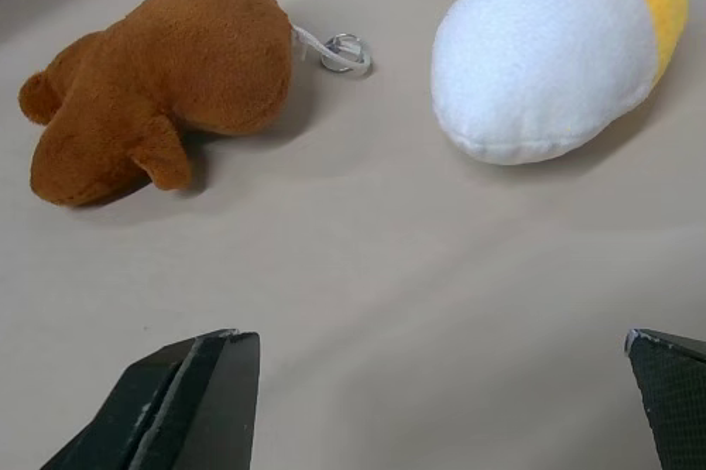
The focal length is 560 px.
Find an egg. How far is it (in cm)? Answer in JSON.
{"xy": [552, 51], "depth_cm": 15.0}
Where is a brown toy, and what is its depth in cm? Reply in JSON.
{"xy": [157, 82], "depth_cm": 18.1}
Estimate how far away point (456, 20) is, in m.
0.164
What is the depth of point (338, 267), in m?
0.174
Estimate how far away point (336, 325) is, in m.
0.164
